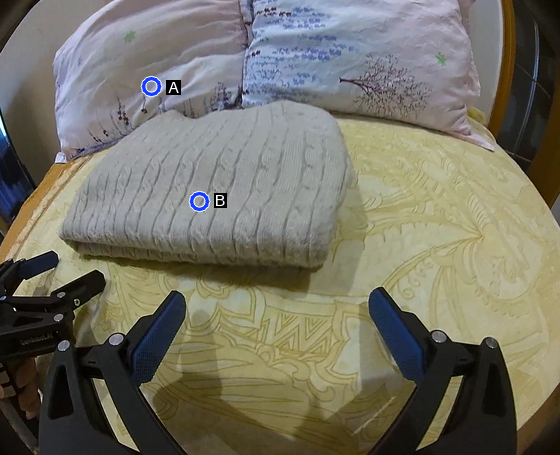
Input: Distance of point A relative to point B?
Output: That's roughly 32.9 centimeters.
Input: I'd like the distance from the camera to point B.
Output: It's about 12.4 centimeters away.
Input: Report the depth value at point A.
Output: Looks like 27.8 centimeters.
